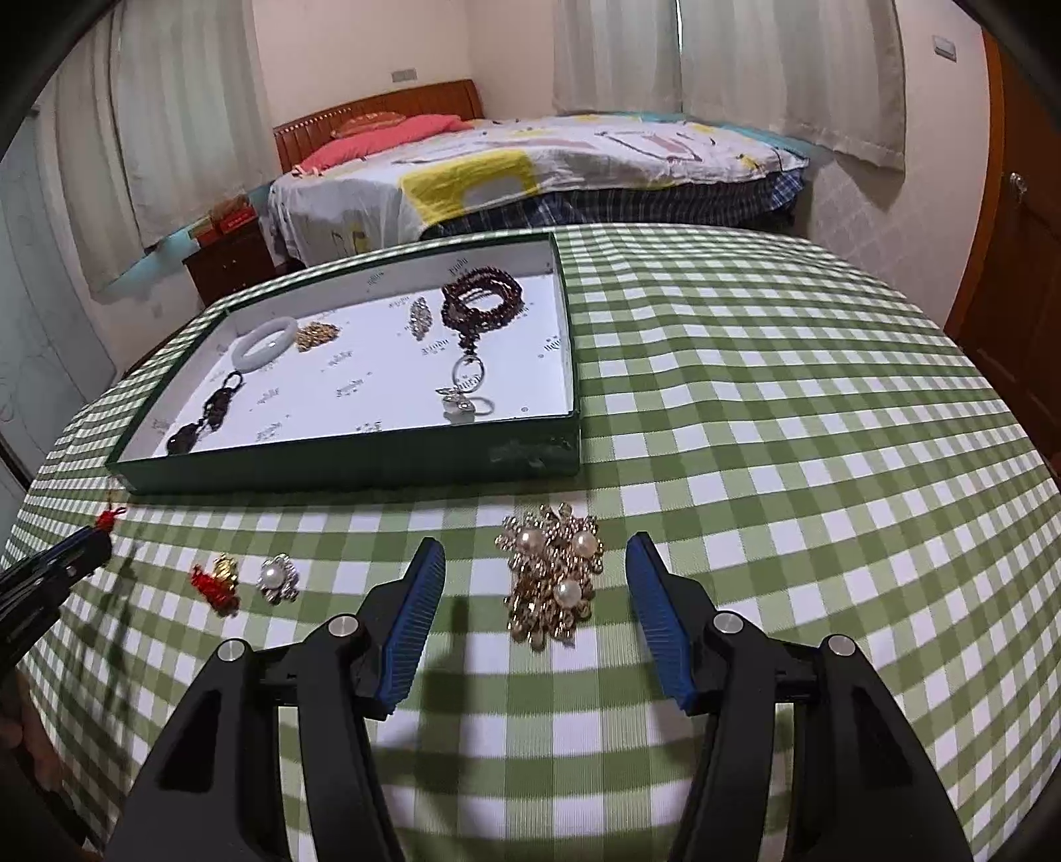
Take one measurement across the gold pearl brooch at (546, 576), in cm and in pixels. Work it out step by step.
Physical size ≈ 3.1 cm
Opposite edges: (513, 582), (602, 568)
Apparent size = √((602 - 513)² + (582 - 568)²) = 90 px
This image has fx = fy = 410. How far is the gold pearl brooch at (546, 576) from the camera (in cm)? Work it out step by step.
Distance = focal length × physical size / apparent size = 410 × 3.1 / 90 = 14.1 cm
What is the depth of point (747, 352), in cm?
21.5
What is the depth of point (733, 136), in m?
0.963
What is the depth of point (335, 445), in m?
0.147
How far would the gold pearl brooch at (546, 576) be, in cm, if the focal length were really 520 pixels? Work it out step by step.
Distance = focal length × physical size / apparent size = 520 × 3.1 / 90 = 17.9 cm
